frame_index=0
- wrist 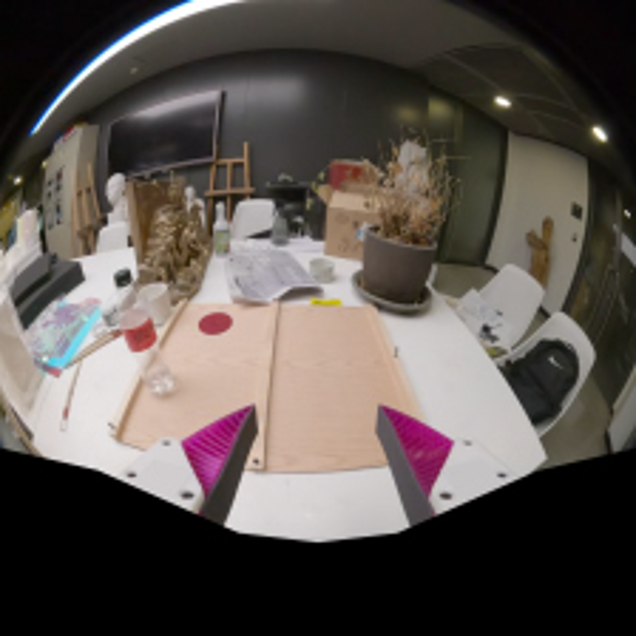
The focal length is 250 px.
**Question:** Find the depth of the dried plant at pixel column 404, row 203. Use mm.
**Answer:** 646 millimetres

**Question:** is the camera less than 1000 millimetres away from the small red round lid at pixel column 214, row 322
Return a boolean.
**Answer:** true

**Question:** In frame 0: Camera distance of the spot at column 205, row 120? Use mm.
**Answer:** 1669 millimetres

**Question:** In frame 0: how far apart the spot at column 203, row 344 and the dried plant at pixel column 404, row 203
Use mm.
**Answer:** 664 millimetres

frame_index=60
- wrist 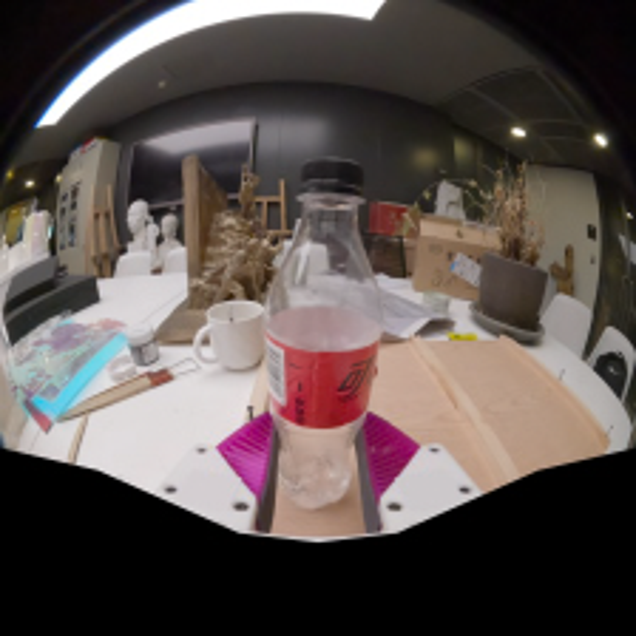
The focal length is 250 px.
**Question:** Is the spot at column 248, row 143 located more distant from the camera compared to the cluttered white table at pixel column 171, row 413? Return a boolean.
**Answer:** true

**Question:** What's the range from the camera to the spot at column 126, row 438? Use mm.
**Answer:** 195 millimetres

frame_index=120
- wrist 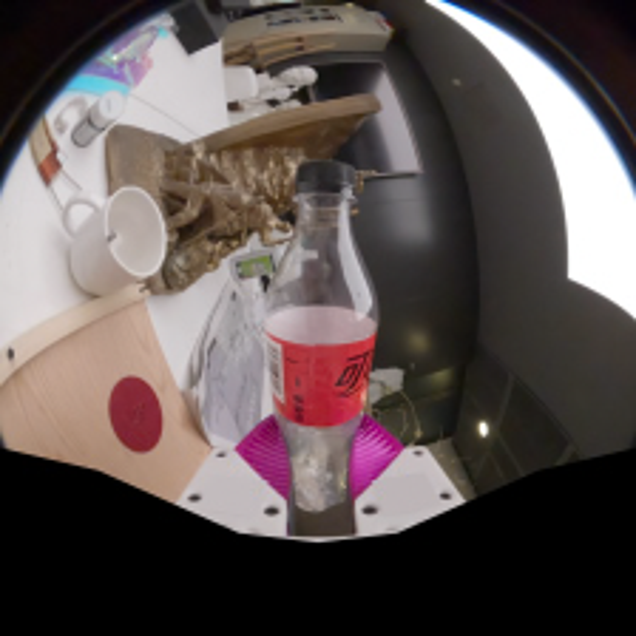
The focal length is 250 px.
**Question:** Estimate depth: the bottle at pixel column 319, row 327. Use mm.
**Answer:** 90 millimetres

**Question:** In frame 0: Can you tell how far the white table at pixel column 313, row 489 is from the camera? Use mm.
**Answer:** 291 millimetres

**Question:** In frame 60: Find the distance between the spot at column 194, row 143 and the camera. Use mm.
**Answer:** 1807 millimetres

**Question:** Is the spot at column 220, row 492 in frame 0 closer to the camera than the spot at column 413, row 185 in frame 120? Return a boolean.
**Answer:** true

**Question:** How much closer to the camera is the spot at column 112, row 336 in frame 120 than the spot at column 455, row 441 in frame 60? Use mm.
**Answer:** 35 millimetres

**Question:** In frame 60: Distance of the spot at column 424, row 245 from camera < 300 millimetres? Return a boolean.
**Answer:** false

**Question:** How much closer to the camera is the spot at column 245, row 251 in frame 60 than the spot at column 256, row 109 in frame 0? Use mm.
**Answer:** 1305 millimetres

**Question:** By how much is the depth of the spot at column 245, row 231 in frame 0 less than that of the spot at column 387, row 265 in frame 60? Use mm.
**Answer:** 433 millimetres

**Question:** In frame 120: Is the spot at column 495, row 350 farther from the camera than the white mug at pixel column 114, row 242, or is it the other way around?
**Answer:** the spot at column 495, row 350

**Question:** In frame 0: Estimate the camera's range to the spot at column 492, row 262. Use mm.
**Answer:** 3444 millimetres

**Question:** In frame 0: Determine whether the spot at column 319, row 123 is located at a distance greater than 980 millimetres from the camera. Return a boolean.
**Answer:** true

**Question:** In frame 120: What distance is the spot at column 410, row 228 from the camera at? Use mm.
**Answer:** 2231 millimetres

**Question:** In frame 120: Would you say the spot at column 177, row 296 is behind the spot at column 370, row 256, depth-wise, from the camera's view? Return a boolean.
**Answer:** false

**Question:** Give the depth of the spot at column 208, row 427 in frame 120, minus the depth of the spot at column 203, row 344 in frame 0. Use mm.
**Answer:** -181 millimetres

